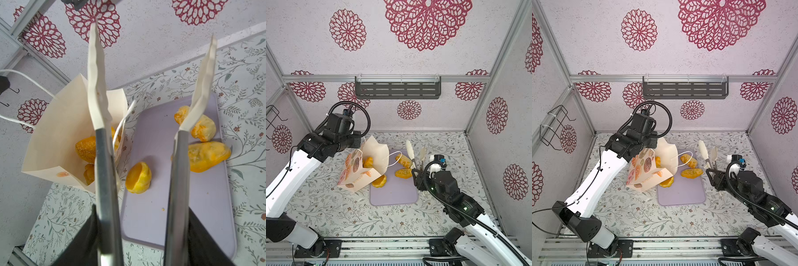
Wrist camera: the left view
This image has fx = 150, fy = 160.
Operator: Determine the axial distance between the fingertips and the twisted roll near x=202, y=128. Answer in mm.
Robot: 240 mm.
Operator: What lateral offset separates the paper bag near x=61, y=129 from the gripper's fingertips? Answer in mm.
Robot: Left by 189 mm.
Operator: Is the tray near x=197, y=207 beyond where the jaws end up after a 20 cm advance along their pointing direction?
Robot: No.
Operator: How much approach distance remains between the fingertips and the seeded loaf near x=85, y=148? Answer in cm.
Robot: 26.5 cm.
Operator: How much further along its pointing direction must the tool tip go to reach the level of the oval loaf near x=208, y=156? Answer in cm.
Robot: 19.2 cm.
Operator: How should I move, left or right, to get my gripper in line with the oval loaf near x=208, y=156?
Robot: Right.
